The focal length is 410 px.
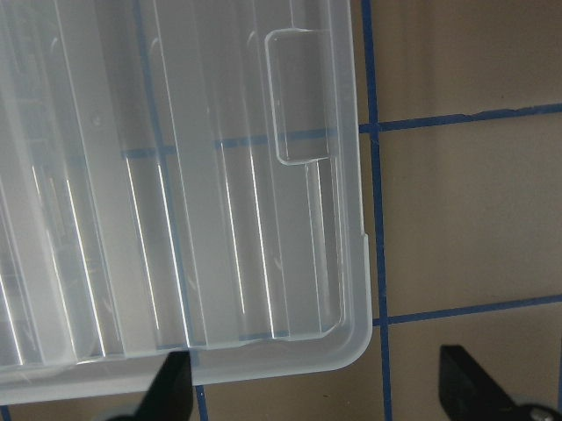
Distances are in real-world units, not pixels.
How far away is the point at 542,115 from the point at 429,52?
0.152 m

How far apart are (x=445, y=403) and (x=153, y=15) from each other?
0.428m

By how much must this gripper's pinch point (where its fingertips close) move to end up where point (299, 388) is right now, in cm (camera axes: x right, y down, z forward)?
(0.9, 16.8, 35.9)

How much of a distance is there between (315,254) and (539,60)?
0.332 m

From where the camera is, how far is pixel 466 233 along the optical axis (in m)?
0.489

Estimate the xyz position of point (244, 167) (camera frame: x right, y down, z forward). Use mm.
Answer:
(-43, -48, 455)

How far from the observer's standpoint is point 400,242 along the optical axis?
1.595 feet

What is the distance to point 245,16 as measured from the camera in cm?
42.3

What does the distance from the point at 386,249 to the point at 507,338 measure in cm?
20.5

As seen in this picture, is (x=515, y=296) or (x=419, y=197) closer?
(x=419, y=197)

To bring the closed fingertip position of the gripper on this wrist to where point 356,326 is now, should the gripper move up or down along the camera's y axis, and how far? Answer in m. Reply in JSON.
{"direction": "down", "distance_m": 0.030}

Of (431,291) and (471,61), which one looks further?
(431,291)

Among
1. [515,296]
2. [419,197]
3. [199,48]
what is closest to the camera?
[199,48]

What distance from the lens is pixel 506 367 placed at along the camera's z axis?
532mm

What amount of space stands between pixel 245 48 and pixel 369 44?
0.132m

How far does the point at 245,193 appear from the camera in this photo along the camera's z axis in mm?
462

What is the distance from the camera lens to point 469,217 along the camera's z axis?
48.5 centimetres

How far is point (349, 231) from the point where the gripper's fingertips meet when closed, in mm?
146

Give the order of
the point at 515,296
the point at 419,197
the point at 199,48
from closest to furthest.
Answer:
the point at 199,48, the point at 419,197, the point at 515,296

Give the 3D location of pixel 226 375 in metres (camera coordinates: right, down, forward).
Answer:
(-0.044, 0.130, 0.321)

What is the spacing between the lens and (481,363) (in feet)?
1.732

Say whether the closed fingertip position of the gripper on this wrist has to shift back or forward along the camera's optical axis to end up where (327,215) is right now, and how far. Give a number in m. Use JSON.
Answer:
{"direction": "forward", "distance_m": 0.313}

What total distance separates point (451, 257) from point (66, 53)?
19.11 inches

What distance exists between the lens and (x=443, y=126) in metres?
0.460

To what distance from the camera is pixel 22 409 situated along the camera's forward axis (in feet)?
1.639

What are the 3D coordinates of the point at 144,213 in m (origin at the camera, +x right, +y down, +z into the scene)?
(-0.155, 0.003, 0.457)

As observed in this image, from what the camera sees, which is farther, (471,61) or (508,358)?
(508,358)
